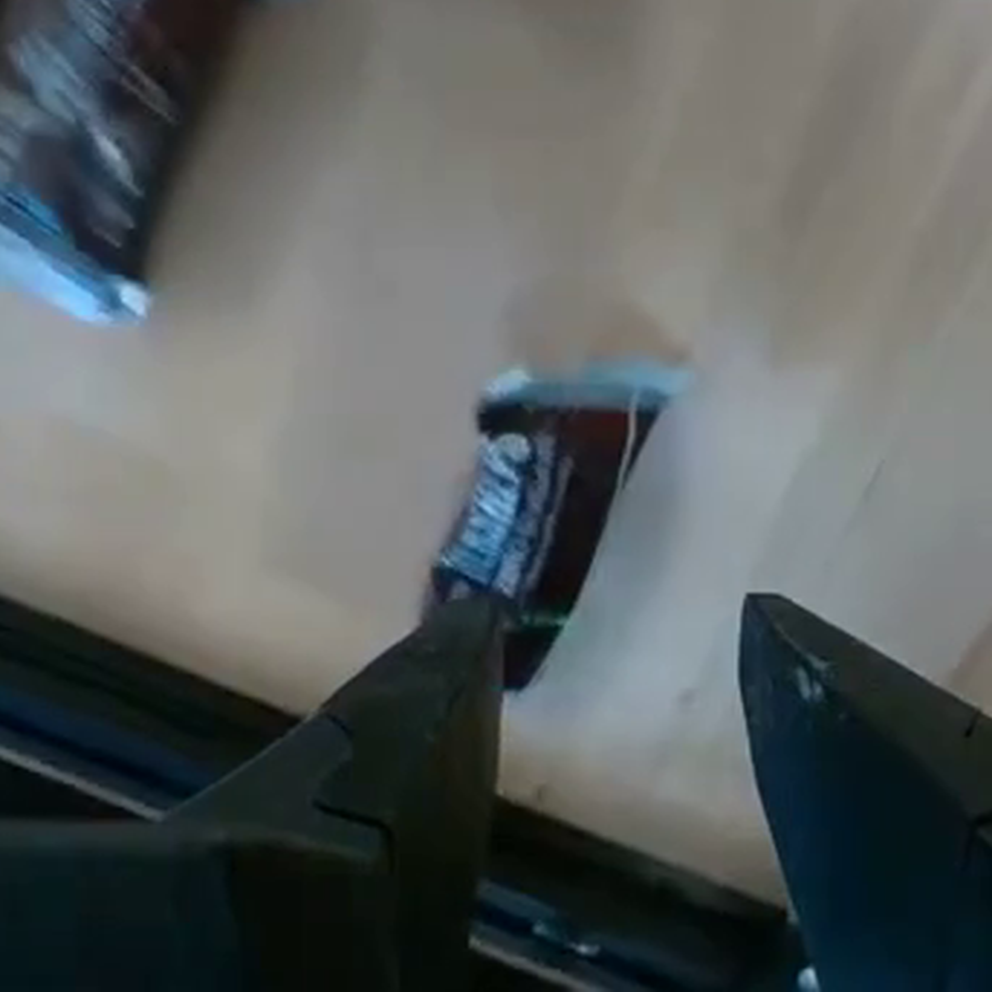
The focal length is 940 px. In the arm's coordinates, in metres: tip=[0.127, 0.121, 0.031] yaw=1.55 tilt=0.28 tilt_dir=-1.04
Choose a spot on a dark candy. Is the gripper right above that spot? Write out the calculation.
Dark candy: at (539, 501)
Going straight down, the gripper lands at: (680, 450)
Gap right in the picture ≈ -0.020 m
Gap up in the picture ≈ -0.003 m
Picture right, in the arm's axes = (cos(yaw), sin(yaw)) = (cos(1.55), sin(1.55)) = (0.021, 1.000)
Picture up, in the arm's axes = (-sin(yaw), cos(yaw)) = (-1.000, 0.021)
Move = gap right * picture right + gap up * picture up = -0.020 * (0.021, 1.000) + (-0.003) * (-1.000, 0.021) = (0.003, -0.020) m
Target = tip + move = (0.127, 0.121) + (0.003, -0.020) = (0.130, 0.101) m
Distance to move = sqrt(0.003^2 + (-0.020)^2) = 0.02022 m
Lined up (within 0.02 m)? 0.02022 >= 0.02, so no
